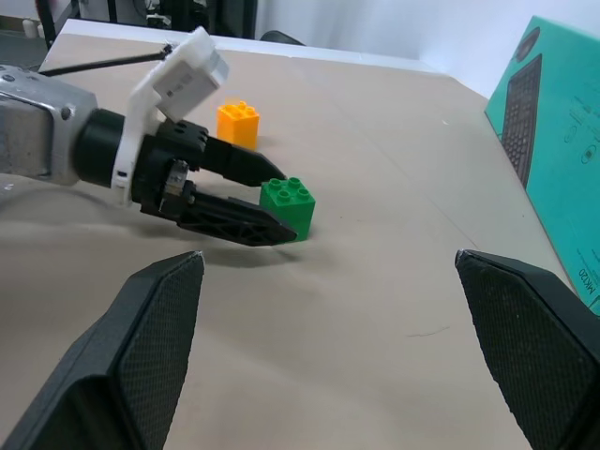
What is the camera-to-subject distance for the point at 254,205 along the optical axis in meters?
0.229

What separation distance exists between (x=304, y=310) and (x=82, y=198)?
0.621ft

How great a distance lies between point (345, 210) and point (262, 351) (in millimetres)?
163

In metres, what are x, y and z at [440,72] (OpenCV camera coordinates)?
(0.333, -0.351, 0.844)

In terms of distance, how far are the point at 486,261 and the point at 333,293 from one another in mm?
165

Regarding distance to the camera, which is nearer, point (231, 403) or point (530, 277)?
point (530, 277)

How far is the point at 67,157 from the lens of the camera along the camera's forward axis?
0.682 feet

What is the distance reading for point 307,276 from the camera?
0.257 metres

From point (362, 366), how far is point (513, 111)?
47.1 cm

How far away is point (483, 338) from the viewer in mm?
89

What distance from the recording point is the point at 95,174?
0.217 m

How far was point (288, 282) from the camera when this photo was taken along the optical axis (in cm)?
24.9

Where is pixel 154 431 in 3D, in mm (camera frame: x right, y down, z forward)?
(-26, 38, 67)

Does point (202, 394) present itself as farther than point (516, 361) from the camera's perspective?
Yes

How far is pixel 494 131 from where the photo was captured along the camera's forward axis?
0.569m

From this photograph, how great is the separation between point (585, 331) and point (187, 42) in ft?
0.647

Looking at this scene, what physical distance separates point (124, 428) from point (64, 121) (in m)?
0.191

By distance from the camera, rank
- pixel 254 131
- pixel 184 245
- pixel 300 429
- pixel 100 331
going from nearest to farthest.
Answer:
pixel 100 331 < pixel 300 429 < pixel 184 245 < pixel 254 131

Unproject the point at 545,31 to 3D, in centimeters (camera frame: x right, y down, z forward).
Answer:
(33.0, -25.6, 48.2)

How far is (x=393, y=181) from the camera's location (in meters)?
0.389

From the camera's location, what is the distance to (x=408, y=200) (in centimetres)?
36.4

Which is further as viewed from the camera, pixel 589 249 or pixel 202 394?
pixel 589 249

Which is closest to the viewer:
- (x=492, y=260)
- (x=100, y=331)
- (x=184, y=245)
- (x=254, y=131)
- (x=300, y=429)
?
(x=100, y=331)
